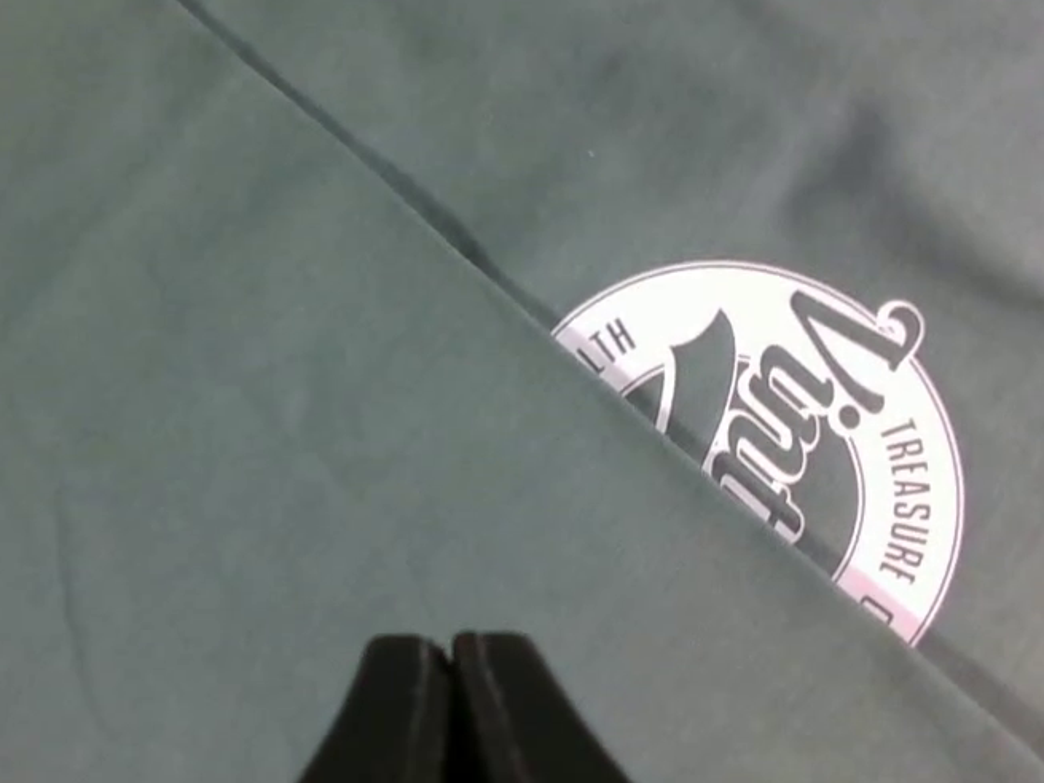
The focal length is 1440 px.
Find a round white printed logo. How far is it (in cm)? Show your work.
Pixel: (784, 434)
Opposite edges: (661, 266), (965, 522)
Size in pixels = sqrt((965 - 661)^2 + (522 - 266)^2) = 397 px
Physical size ≈ 6.8 cm
Depth = focal length * physical size / size in pixels = 1440 * 6.8 / 397 = 24.7 cm
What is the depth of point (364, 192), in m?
0.266
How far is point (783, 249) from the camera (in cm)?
25.6
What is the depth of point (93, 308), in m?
0.270
